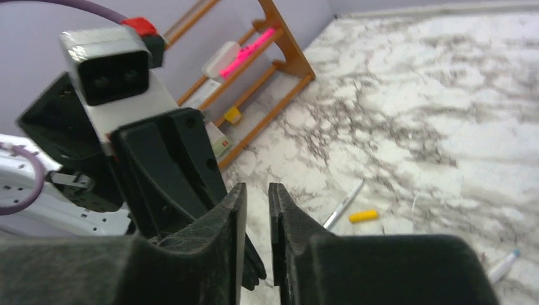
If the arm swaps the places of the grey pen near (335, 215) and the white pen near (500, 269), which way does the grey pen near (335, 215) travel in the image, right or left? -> Right.
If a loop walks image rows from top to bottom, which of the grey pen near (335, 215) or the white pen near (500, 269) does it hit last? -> The white pen.
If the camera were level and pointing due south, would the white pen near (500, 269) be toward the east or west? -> West.
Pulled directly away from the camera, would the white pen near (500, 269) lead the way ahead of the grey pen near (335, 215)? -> No.
